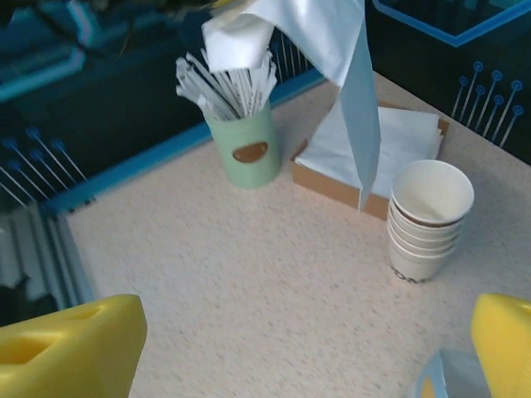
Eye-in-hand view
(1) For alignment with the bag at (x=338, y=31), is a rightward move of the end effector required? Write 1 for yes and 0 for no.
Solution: 1
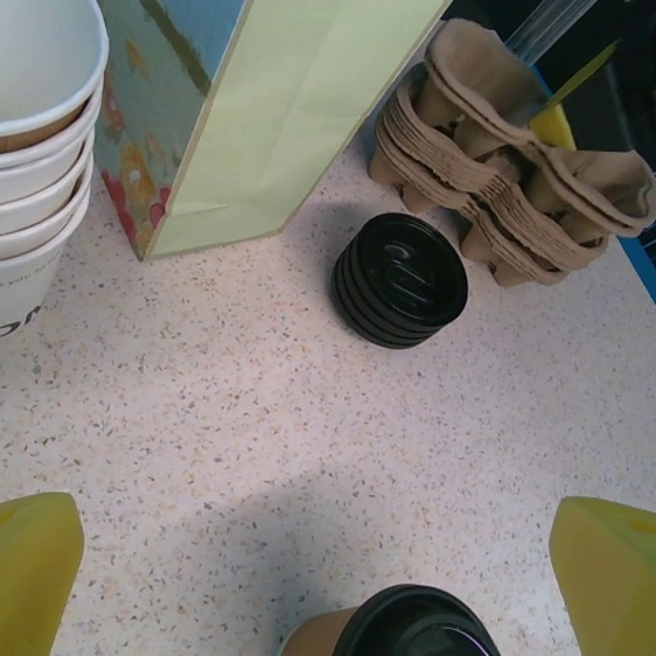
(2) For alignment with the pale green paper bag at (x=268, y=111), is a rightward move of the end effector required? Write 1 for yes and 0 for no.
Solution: 0
